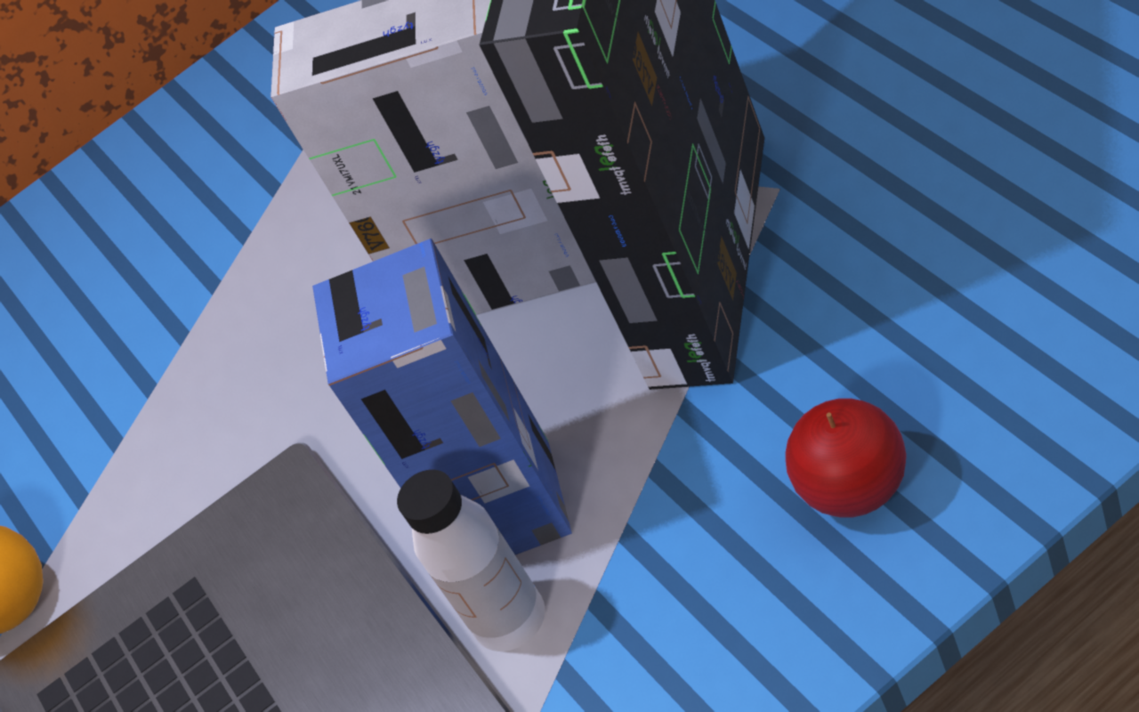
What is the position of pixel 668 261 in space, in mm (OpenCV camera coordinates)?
(52, -50, 1030)

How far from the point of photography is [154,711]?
1.085 meters

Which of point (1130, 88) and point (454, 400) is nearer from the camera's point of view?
point (454, 400)

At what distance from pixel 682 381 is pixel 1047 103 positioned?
28.0 cm

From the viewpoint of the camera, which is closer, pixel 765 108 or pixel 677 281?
pixel 677 281

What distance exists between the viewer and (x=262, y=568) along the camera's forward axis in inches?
44.26

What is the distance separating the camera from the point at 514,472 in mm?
1033

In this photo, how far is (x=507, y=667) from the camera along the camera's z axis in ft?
3.416

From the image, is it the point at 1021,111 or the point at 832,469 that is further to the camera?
the point at 1021,111

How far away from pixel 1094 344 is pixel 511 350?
0.345 meters

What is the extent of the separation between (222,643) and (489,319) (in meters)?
0.258

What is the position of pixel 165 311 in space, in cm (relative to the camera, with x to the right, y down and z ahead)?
(-27.1, -3.0, 130.7)

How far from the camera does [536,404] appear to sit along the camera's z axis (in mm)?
1149

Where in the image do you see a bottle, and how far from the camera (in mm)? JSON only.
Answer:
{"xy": [471, 562], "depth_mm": 986}

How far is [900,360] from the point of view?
42.58 inches

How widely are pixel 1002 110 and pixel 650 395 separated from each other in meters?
0.277

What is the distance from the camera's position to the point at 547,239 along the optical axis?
1162 millimetres

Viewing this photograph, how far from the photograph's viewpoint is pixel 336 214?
4.297 ft
